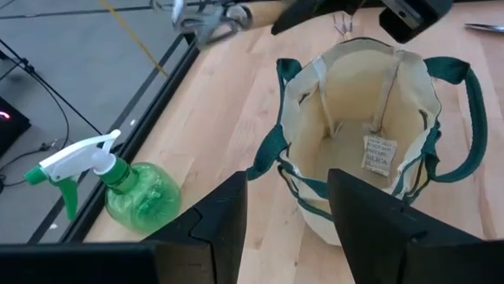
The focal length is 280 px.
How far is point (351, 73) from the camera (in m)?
0.335
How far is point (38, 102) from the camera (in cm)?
224.6
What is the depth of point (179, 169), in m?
0.437
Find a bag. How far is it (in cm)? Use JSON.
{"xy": [362, 107], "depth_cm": 38.5}
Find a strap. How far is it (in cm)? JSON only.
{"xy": [450, 69], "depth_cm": 26.6}
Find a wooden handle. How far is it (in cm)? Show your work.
Location: (265, 10)
Endpoints: (268, 1), (271, 24)
Size in pixels = sqrt((271 - 268)^2 + (24 - 1)^2) = 23 px
Actual size ≈ 1.5 cm
Distance from the camera = focal length * actual size / size in pixels = 280 * 1.5 / 23 = 18.3 cm
